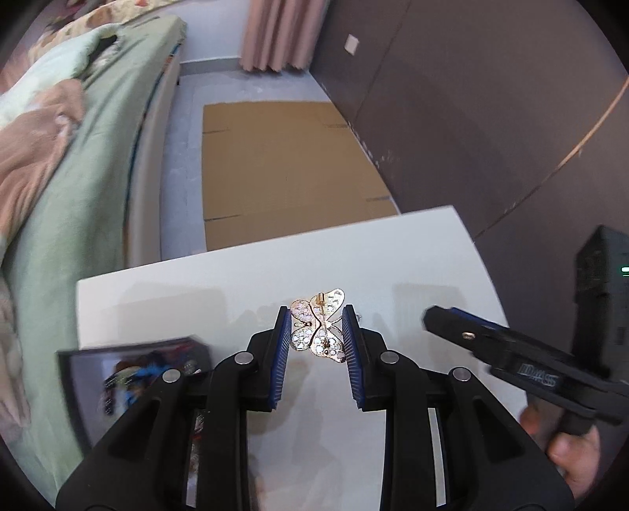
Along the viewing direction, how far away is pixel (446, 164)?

643 mm

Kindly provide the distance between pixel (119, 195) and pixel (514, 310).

929 mm

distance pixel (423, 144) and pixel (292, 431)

848 mm

